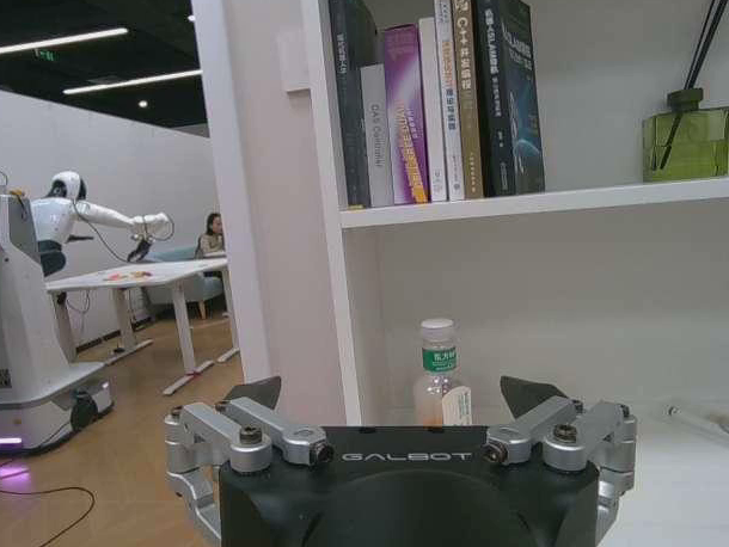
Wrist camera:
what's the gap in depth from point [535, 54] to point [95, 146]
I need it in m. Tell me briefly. 3.58 m.
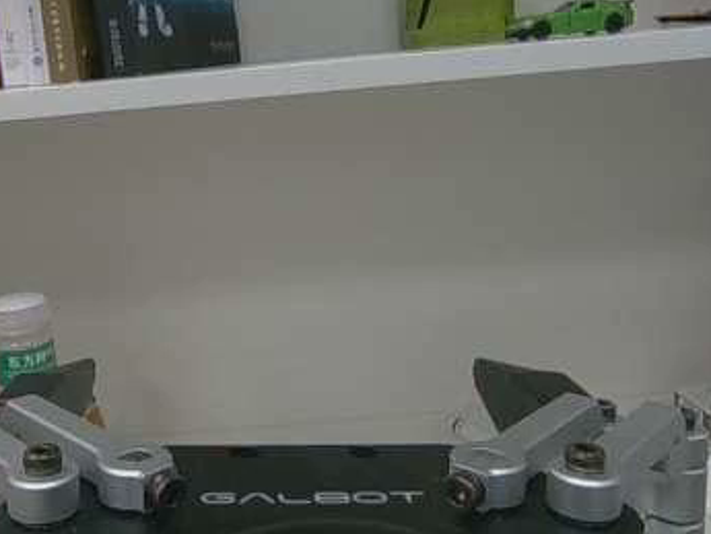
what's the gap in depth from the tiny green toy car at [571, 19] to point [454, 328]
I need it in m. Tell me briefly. 0.25 m.
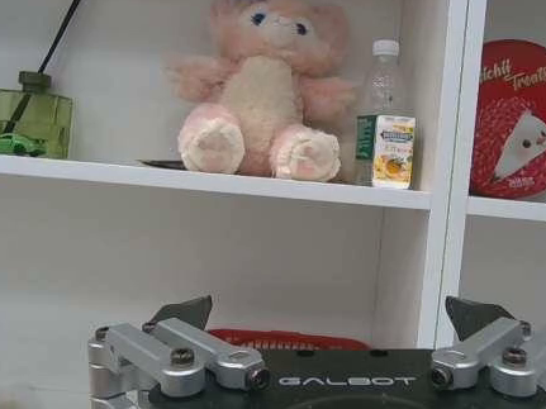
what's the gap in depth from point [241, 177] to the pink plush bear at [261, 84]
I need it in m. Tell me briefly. 0.11 m.
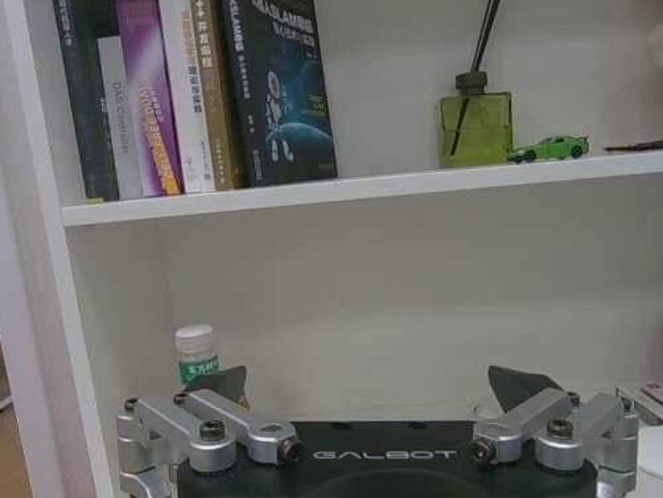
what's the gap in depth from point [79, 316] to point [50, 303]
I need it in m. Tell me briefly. 0.21 m.
